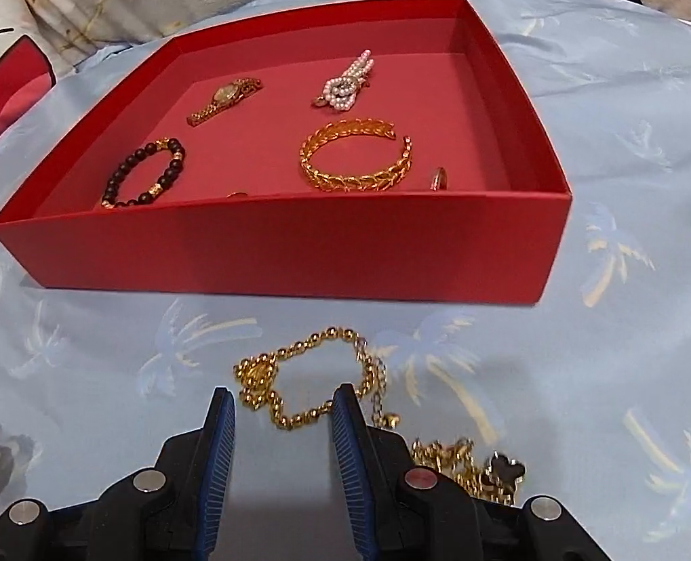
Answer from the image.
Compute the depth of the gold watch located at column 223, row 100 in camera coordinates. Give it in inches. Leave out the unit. 10.6
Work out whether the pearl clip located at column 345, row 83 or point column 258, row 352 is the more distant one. pearl clip located at column 345, row 83
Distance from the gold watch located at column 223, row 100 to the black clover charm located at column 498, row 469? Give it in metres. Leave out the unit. 0.275
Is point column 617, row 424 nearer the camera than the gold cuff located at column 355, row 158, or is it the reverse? point column 617, row 424
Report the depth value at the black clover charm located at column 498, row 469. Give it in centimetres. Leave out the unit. 10.6
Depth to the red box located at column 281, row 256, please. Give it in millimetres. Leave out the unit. 139
